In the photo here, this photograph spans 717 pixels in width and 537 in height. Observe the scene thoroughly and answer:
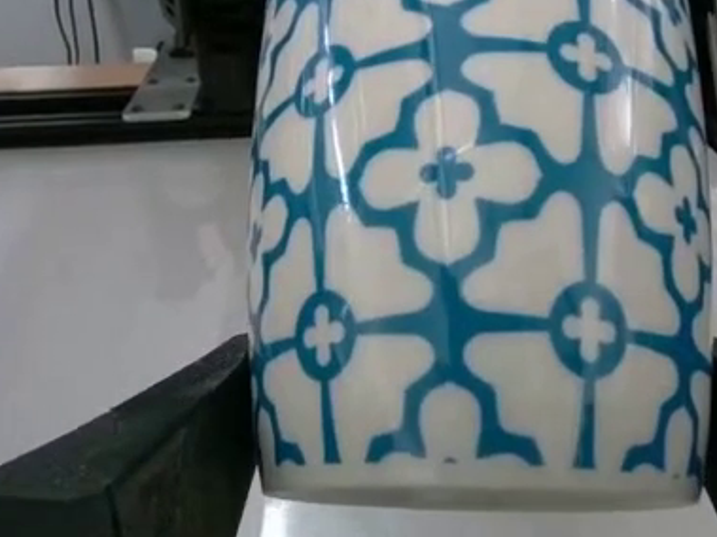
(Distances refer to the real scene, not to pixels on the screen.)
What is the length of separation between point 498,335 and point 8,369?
0.302 metres

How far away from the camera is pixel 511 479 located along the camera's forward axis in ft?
0.238

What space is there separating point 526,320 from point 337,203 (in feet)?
0.093

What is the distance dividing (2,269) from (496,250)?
37.6 centimetres

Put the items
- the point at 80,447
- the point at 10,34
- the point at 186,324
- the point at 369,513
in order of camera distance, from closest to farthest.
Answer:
the point at 80,447 < the point at 369,513 < the point at 186,324 < the point at 10,34

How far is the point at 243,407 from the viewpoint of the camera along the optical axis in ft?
0.309

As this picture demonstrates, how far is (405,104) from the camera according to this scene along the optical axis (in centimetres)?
7.8

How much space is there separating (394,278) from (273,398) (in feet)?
0.083

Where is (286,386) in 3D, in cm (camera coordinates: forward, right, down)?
(8.5, -1.0, 1.6)

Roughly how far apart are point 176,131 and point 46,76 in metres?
0.197

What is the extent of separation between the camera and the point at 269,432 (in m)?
0.087

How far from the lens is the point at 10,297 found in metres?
0.353

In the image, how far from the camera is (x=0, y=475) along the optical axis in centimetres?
6.6

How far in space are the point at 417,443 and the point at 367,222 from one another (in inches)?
1.11

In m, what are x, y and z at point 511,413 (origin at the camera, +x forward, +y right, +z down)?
(0.073, 0.019, 0.017)

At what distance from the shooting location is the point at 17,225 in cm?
41.2

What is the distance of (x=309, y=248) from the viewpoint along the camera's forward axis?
0.272ft

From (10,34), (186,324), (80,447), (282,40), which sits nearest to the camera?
(80,447)

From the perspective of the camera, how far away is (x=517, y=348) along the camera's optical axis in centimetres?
7.3

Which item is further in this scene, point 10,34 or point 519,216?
point 10,34

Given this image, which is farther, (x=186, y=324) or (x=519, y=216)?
(x=186, y=324)

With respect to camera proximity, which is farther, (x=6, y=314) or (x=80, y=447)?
(x=6, y=314)

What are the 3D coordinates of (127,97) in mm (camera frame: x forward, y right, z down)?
(537, -193, -145)
